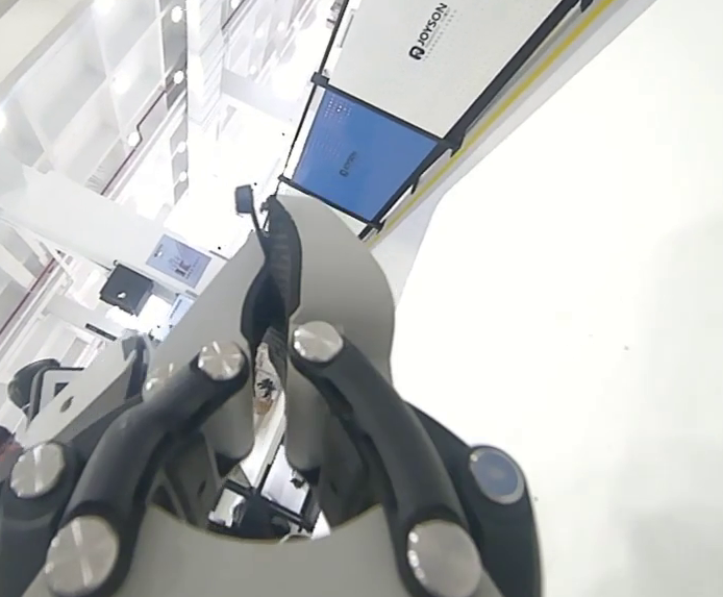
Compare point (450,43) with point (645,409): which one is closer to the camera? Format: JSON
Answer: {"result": "point (645,409)"}
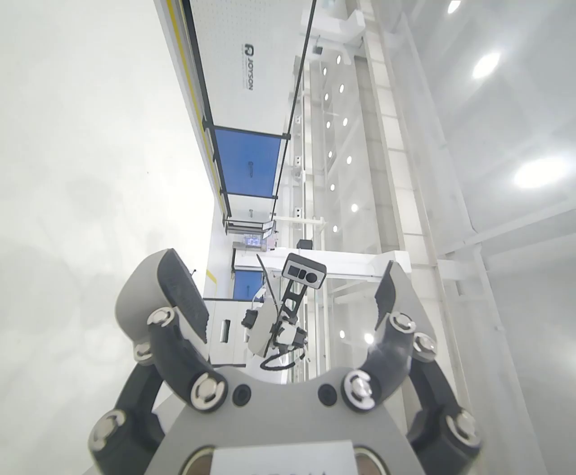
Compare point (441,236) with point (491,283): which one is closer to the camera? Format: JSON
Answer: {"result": "point (491,283)"}
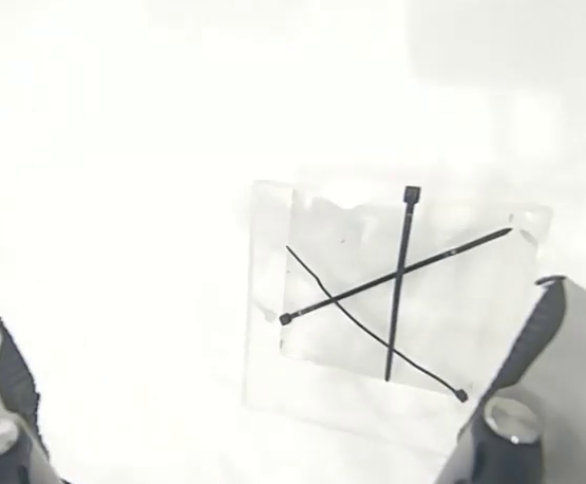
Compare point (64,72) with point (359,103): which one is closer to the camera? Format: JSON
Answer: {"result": "point (359,103)"}
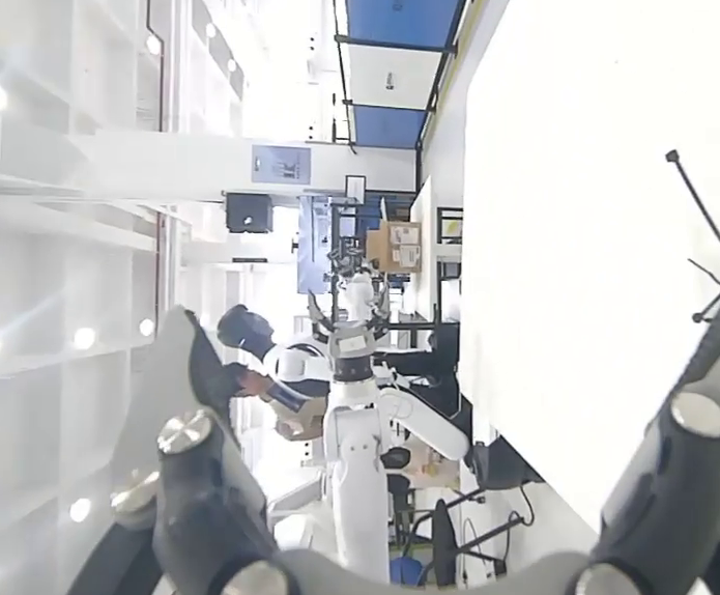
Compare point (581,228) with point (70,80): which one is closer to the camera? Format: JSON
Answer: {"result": "point (581,228)"}
